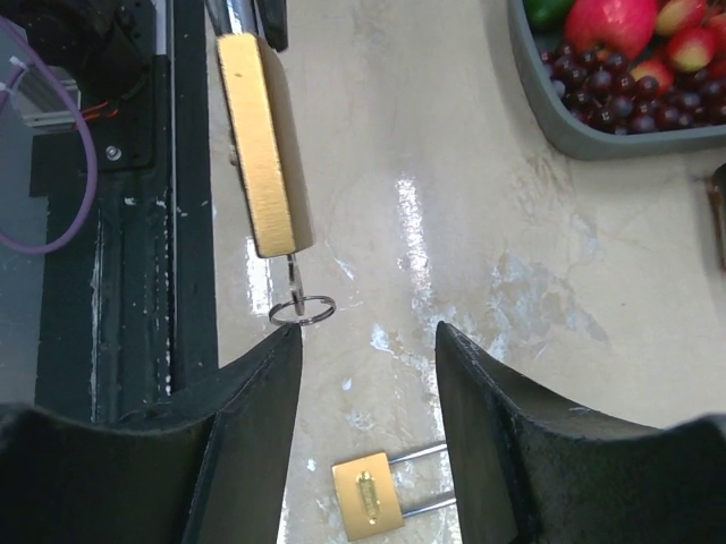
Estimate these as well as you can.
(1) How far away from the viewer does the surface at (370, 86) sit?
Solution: Maybe 45 centimeters.
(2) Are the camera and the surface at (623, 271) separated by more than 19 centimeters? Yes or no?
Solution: Yes.
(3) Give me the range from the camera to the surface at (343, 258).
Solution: The camera is 41 centimeters from the surface at (343, 258).
